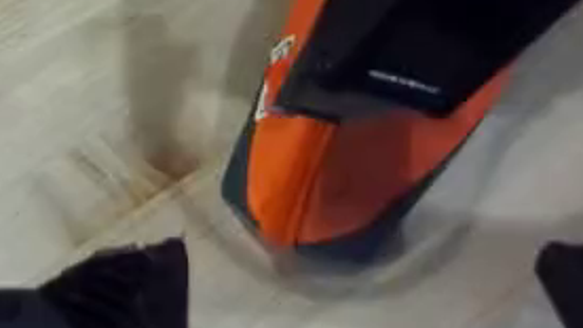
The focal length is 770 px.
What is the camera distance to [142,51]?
396 mm

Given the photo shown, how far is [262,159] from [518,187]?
0.14 metres

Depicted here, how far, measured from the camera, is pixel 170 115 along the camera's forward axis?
0.38m

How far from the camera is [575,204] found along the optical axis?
380 millimetres

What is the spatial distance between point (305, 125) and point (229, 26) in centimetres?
13.1

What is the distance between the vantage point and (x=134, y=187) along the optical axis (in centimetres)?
36.4

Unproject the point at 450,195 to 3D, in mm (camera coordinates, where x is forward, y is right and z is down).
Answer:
(376, 74, 15)

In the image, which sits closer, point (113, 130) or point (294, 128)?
point (294, 128)

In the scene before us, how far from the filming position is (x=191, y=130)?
1.244 feet

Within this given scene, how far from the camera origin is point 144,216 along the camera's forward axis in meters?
0.36

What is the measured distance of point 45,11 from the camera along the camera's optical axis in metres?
0.40

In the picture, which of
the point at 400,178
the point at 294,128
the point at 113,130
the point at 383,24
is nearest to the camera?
the point at 383,24

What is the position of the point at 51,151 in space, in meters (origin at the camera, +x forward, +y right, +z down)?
(0.368, -0.118, -0.006)

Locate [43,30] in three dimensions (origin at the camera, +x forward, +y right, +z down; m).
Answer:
(0.397, -0.131, -0.071)

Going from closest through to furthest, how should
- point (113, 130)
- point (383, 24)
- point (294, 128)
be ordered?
point (383, 24), point (294, 128), point (113, 130)

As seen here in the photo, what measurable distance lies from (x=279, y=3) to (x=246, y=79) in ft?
0.16

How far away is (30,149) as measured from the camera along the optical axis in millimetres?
368

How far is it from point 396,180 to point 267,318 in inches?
3.26

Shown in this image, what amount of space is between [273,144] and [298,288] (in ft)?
0.26

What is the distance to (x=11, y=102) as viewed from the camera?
0.38 meters

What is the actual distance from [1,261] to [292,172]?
0.483 feet

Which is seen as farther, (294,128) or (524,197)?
(524,197)
